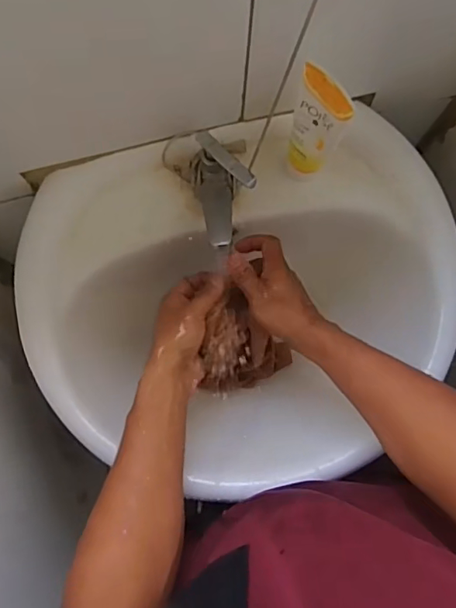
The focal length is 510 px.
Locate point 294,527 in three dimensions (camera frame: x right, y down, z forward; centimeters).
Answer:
(4.8, 16.3, 36.4)

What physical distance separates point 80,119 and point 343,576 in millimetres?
487

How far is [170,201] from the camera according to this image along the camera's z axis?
573 millimetres

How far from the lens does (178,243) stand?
0.574 meters

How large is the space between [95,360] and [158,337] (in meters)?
0.079

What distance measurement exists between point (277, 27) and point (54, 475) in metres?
0.626

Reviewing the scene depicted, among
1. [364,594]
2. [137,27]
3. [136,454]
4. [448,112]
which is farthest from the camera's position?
[448,112]

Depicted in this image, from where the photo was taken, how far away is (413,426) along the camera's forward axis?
1.299 feet

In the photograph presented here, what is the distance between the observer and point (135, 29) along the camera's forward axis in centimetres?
51.6

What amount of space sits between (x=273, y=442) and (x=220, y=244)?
0.768 ft

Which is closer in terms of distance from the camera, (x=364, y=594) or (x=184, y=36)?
(x=364, y=594)

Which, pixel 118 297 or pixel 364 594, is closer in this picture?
pixel 364 594

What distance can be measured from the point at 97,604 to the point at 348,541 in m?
0.195

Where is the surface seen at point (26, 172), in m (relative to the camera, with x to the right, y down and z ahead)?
(-0.216, -0.140, 0.563)

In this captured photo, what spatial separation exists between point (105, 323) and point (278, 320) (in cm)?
19.0

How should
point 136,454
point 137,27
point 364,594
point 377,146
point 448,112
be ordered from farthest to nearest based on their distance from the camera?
1. point 448,112
2. point 377,146
3. point 137,27
4. point 136,454
5. point 364,594

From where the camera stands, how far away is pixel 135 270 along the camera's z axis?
1.861 ft

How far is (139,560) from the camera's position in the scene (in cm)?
39.7

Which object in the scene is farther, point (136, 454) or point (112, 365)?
point (112, 365)

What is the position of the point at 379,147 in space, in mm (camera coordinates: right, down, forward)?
(163, -167, 566)

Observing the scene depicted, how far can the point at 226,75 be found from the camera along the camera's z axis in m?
0.545

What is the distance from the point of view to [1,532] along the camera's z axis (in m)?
0.535

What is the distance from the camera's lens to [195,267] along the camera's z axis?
0.574 metres
